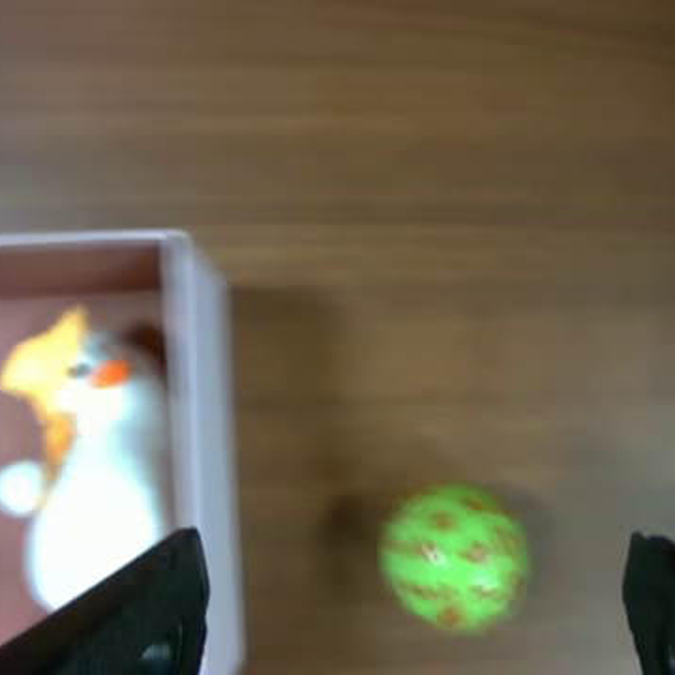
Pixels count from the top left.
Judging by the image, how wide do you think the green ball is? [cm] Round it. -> 7 cm or so.
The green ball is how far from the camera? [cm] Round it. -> Somewhere near 26 cm.
